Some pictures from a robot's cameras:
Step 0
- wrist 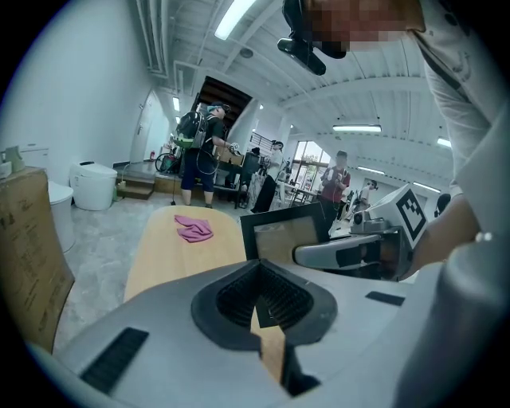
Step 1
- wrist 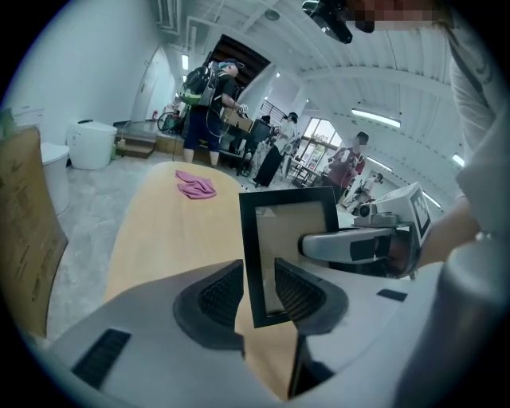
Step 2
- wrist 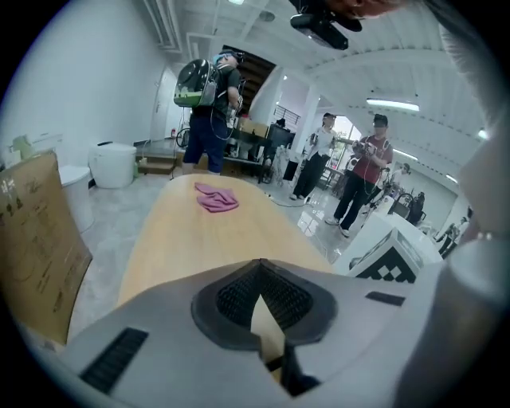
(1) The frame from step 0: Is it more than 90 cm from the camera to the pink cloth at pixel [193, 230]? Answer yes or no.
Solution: no
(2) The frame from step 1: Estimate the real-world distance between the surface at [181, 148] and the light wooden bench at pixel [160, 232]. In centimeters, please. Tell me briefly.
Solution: Just about 226 cm.
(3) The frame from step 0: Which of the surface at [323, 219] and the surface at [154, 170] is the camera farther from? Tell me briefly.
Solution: The more distant is the surface at [154, 170].
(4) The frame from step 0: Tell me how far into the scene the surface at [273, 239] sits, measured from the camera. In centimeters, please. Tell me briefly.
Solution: About 14 cm.
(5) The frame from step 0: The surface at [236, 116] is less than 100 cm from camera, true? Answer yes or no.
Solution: no
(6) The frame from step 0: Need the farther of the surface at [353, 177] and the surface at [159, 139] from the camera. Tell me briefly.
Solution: the surface at [353, 177]
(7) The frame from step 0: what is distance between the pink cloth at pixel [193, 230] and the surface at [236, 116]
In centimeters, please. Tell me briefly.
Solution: The distance is about 365 cm.
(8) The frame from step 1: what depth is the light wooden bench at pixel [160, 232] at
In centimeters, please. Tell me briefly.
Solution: I'd estimate 24 cm.
